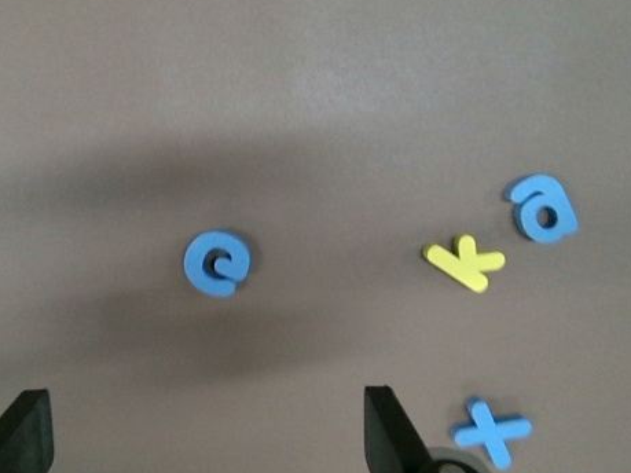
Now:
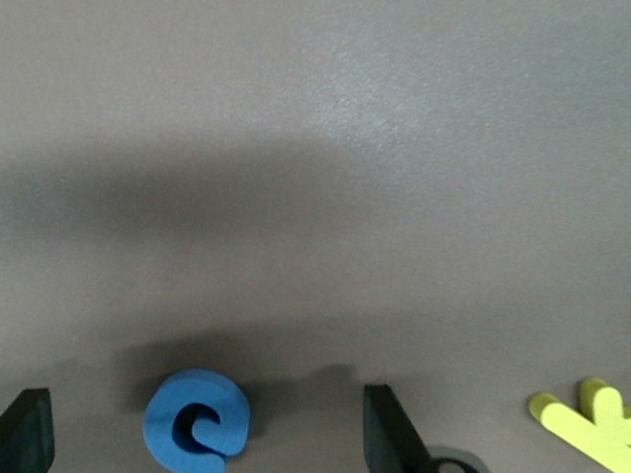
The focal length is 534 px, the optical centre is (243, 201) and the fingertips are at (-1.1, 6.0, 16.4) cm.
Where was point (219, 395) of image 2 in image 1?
[231, 243]
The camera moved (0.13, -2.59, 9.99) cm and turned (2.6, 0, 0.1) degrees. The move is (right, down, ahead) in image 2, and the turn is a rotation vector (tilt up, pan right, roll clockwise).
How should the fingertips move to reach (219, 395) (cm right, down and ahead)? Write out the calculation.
Same point in image 1: (231, 243)
Lens distortion: small
Corrected for the turn = (231, 243) rotated by (-2.6, 0, -0.1) degrees = (231, 268)
Disparity in y = 268 - 395 = -127 px
Pixels from centre = 268 - 201 = 67 px
Depth = (focal length * move down - pixels from centre * move ahead) / disparity = (534 * (-2.59) - 67 * 9.99) / (-127) = (-1383.06 - 669.33) / (-127) = -2052.39 / (-127) = 16.2 cm
Right of the camera = (x - centre x) * depth / focal length = (219 - 243) * 16.2 / 534 = -0.7 cm
Down from the camera = (y - centre y) * depth / focal length = (395 - 201) * 16.2 / 534 = 5.9 cm
Offset = (right, down, depth) - fingertips = (-0.7, 5.9, 16.2) - (-1.1, 6.0, 16.4) = (0.4, -0.1, -0.2) cm
Between the fingers? yes
